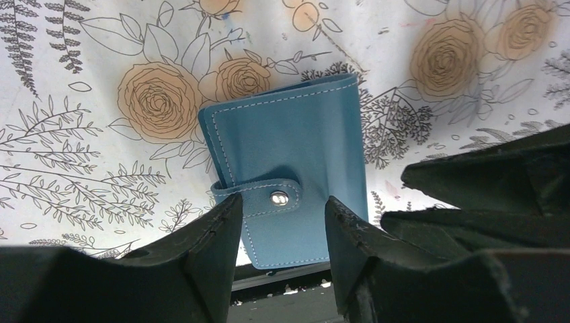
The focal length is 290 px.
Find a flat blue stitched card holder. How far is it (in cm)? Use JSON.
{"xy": [289, 155], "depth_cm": 13.9}
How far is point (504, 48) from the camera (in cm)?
15.0
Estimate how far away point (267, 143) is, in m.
0.136
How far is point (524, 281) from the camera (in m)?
0.031
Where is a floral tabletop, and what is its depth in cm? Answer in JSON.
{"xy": [80, 168], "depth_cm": 15.0}
